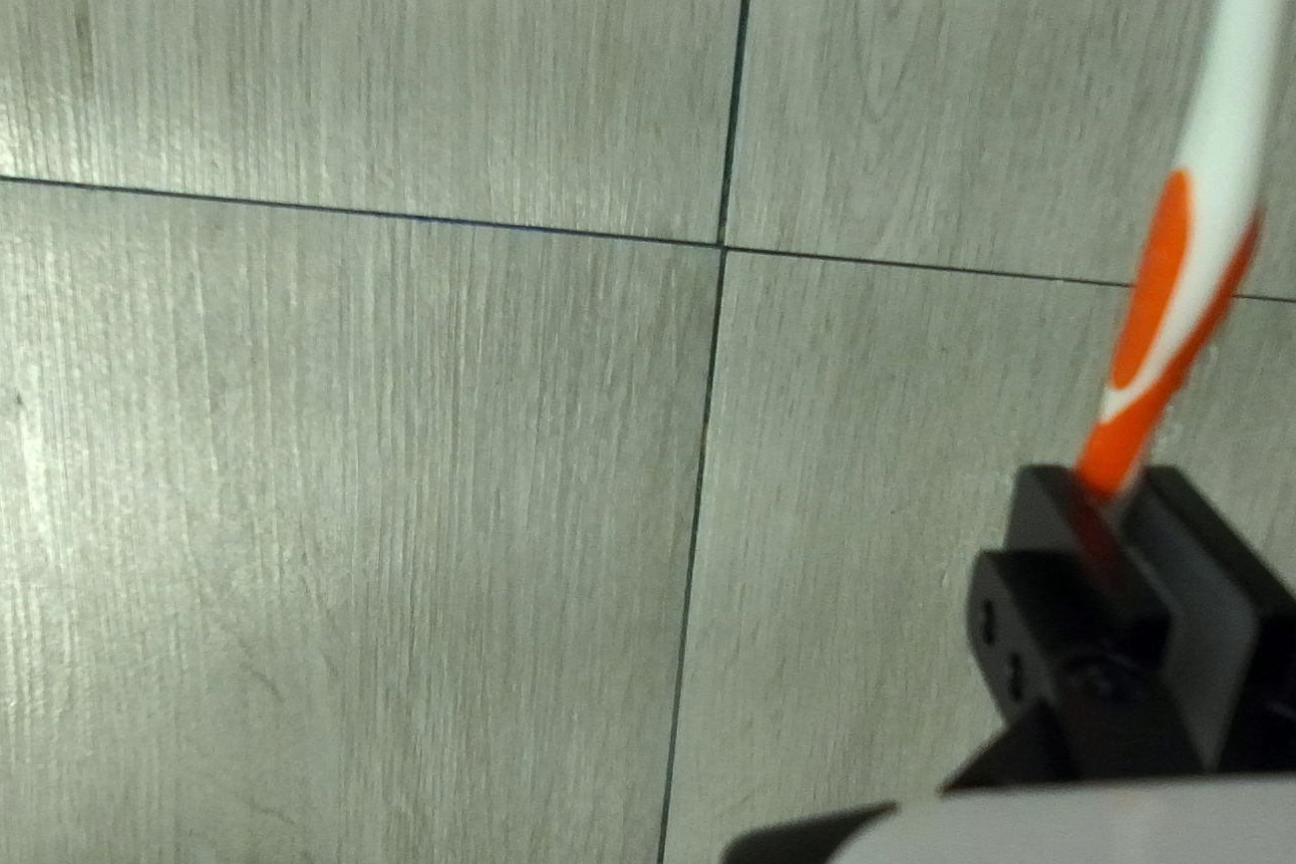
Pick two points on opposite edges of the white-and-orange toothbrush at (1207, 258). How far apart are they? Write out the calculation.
True size ≈ 1.1 cm
Opposite edges: (1148, 240), (1246, 270)
Apparent size = sqrt((1246 - 1148)^2 + (270 - 240)^2) = 102 px
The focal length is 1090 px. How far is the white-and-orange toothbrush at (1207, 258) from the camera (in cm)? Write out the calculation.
Distance from the camera = focal length * true size / apparent size = 1090 * 1.1 / 102 = 11.8 cm
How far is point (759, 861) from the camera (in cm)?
10.5
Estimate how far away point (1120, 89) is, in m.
0.309
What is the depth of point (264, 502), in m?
0.349
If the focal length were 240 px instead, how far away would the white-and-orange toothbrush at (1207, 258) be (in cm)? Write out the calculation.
Distance from the camera = focal length * true size / apparent size = 240 * 1.1 / 102 = 2.6 cm
